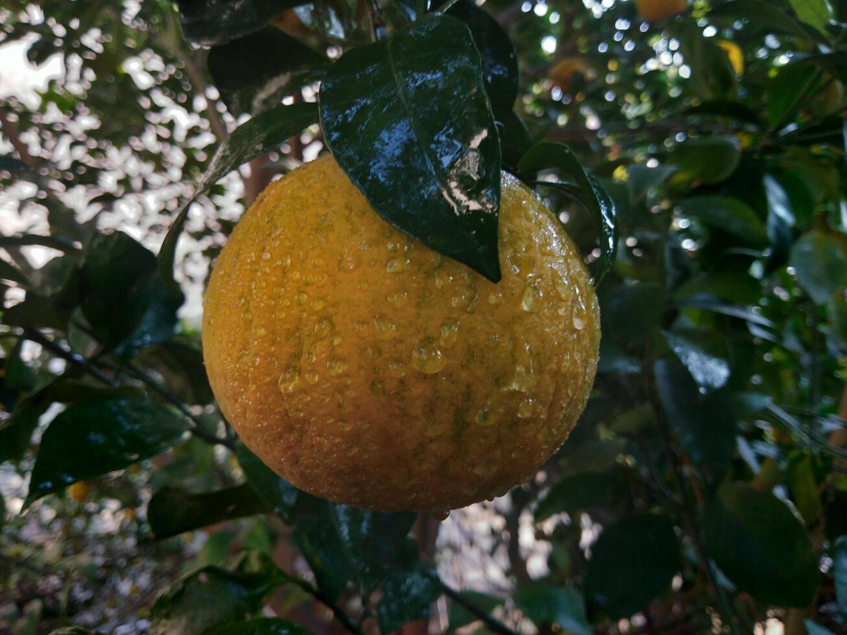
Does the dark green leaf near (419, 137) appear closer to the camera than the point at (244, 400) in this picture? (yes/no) yes
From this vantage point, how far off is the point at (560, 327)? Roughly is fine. ~17 cm
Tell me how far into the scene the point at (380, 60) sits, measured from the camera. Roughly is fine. ~16 cm
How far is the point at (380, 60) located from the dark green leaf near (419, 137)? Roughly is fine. ~3 cm
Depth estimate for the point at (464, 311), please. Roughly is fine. ~16 cm
